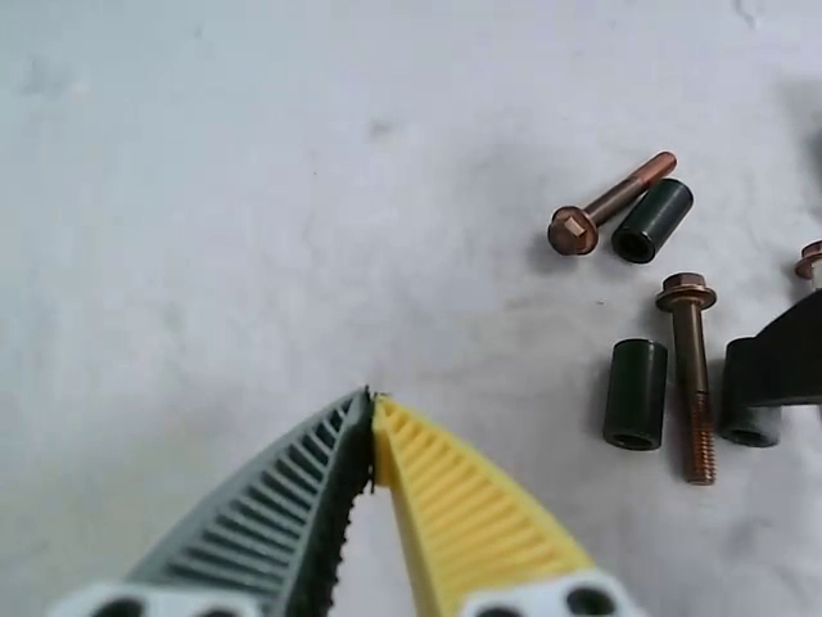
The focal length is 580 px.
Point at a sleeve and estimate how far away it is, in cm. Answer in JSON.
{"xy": [653, 221], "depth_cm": 22.3}
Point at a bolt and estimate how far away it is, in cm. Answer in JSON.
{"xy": [610, 206], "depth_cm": 23.2}
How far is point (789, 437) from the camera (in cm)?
20.3
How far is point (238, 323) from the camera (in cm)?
21.0
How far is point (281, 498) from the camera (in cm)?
9.7
